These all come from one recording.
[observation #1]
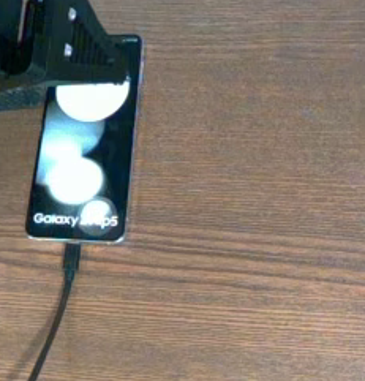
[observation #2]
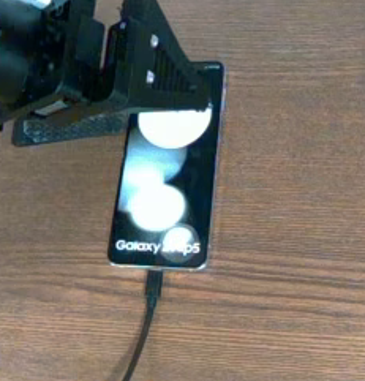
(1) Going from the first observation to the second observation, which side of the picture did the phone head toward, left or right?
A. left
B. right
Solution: B
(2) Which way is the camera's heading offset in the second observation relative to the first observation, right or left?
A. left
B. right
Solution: A
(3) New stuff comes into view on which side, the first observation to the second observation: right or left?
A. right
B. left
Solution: B
